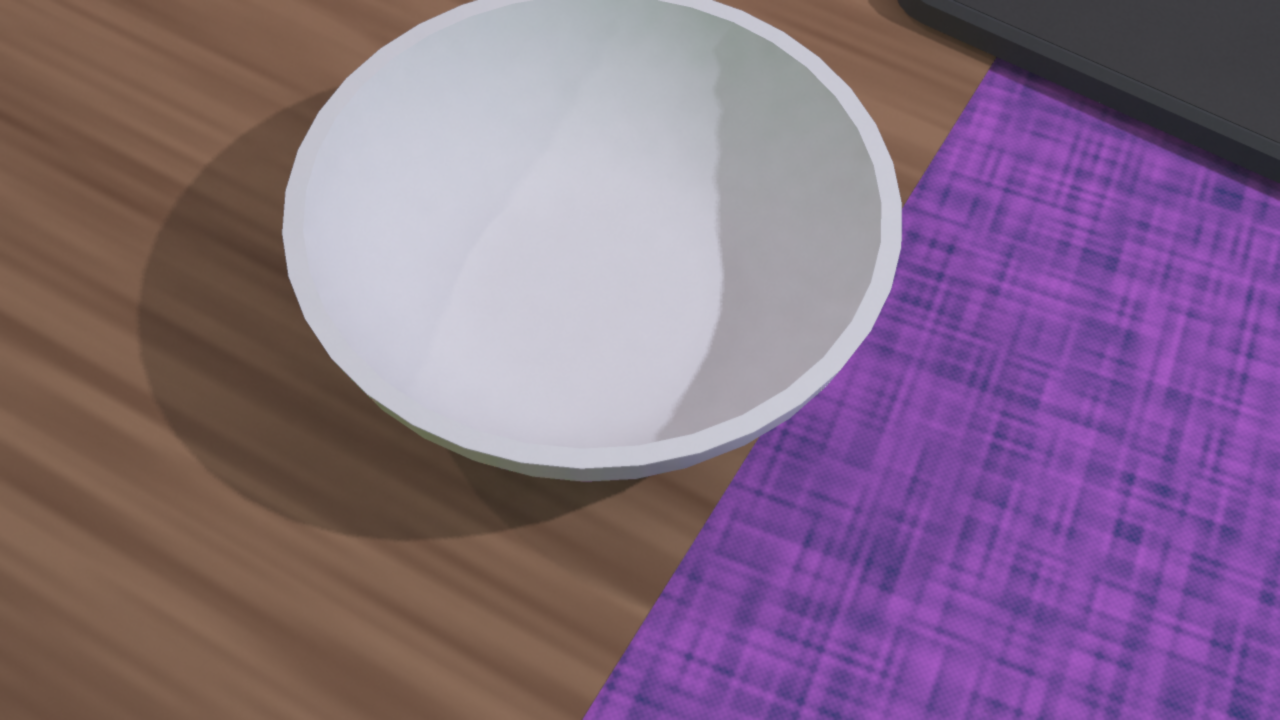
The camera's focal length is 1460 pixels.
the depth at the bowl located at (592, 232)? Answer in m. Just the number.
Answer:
0.246
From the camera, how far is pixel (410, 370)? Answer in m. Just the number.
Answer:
0.222
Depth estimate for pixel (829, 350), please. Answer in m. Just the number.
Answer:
0.204
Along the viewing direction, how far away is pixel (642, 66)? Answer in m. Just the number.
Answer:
0.249
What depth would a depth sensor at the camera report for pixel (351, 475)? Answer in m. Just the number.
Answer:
0.225
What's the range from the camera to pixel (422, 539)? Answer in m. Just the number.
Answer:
0.220
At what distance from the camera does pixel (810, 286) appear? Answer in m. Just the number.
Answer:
0.232
